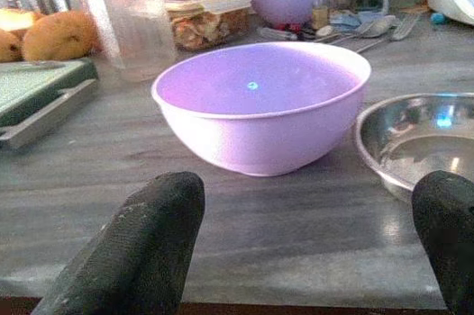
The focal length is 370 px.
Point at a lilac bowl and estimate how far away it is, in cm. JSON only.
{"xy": [312, 94], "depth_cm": 27.9}
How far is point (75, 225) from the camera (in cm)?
22.0
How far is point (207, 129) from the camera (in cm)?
19.4
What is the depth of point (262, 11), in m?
0.577
